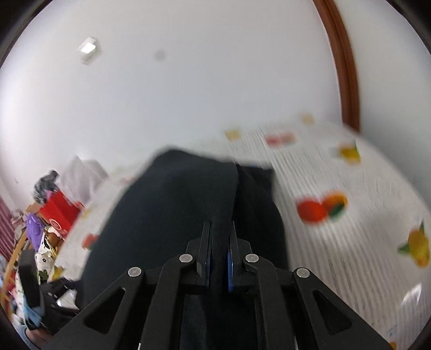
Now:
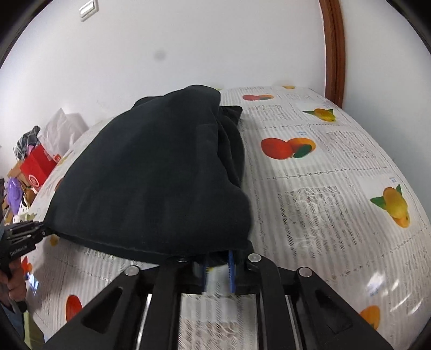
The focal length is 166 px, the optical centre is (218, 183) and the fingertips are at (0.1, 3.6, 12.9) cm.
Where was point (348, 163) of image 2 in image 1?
[377, 214]
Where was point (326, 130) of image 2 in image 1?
[353, 176]
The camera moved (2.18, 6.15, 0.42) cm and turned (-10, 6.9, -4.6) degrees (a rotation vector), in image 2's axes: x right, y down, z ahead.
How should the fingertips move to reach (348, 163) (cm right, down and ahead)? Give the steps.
Same point in image 1: (377, 214)
Lens distortion: too large to triangulate
Depth by eye ≈ 18.2 cm
Right of the camera ≈ 18.5 cm
Down from the camera ≈ -2.9 cm
From the fingertips = (right, down, depth) - fingertips = (18.5, -2.9, 18.2) - (0.1, 3.6, 12.9) = (18.4, -6.5, 5.3) cm
Would closing now pinch that exact spot? no
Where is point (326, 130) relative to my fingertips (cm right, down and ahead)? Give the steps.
Same point in image 1: (353, 176)
Lens distortion: too large to triangulate
Depth by eye ≈ 24.4 cm
Right of the camera ≈ 19.6 cm
Down from the camera ≈ -9.6 cm
From the fingertips = (right, down, depth) - fingertips = (19.6, -9.6, 24.4) - (0.1, 3.6, 12.9) = (19.5, -13.2, 11.5) cm
Would closing now pinch that exact spot? no
